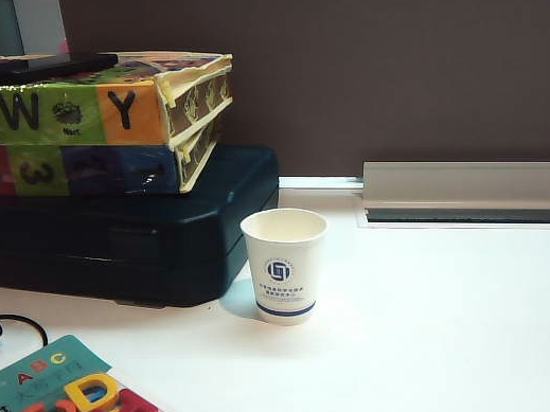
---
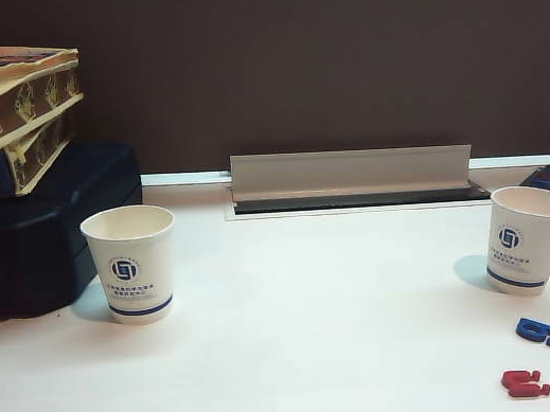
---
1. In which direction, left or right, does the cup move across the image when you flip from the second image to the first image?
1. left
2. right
2. right
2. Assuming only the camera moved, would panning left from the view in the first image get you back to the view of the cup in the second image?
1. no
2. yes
1. no
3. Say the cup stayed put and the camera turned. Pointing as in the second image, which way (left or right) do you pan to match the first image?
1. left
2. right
1. left
